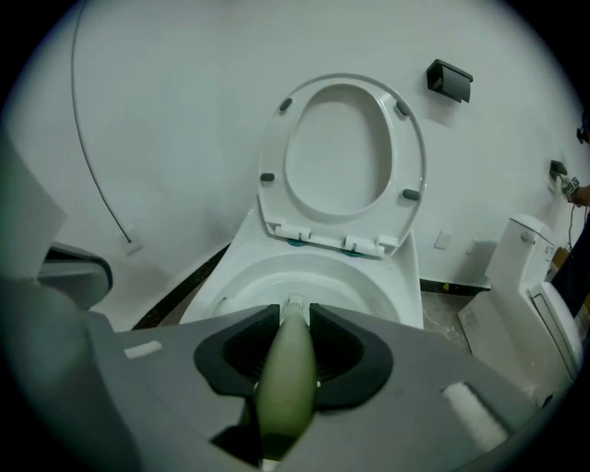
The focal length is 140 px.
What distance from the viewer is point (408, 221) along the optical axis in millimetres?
224

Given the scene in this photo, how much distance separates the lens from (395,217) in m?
0.23

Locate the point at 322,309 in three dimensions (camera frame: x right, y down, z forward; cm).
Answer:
(2.1, 5.4, 9.6)

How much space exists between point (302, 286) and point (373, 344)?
0.840ft

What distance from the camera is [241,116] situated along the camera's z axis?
554 millimetres

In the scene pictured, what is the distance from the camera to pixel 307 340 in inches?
3.63

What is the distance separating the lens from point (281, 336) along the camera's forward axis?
9.5 centimetres

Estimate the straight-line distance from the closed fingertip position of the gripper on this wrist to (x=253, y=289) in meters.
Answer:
0.20

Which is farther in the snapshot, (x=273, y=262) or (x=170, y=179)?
(x=170, y=179)

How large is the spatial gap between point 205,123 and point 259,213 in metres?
0.68

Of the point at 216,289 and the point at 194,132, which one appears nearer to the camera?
the point at 216,289

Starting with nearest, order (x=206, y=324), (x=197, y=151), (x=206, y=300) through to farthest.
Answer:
1. (x=206, y=324)
2. (x=206, y=300)
3. (x=197, y=151)

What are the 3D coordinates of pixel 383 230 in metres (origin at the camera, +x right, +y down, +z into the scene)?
(0.175, -0.012, 0.247)

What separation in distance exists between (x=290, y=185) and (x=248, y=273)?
20.3cm

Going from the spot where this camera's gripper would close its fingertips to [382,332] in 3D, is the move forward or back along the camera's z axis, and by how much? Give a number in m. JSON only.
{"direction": "back", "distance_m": 0.049}

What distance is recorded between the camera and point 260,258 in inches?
10.99

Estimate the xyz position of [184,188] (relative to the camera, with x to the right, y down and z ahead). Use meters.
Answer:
(-0.512, -0.226, 0.533)

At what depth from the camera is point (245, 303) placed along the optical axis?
25.8cm

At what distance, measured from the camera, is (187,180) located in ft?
1.76

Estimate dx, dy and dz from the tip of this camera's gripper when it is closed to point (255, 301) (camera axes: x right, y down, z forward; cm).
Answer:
(-7.3, 8.2, 16.1)

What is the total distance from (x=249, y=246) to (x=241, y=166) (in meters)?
0.58

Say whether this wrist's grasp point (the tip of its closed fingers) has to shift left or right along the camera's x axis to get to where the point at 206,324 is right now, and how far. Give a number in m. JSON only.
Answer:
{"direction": "left", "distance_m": 0.044}

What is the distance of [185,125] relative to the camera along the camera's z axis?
0.44 meters

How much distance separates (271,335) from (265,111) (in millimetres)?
798

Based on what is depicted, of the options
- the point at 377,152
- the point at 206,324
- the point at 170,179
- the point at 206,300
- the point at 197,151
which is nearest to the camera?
the point at 206,324

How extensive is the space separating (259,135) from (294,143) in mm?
449

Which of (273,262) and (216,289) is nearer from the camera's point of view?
(216,289)
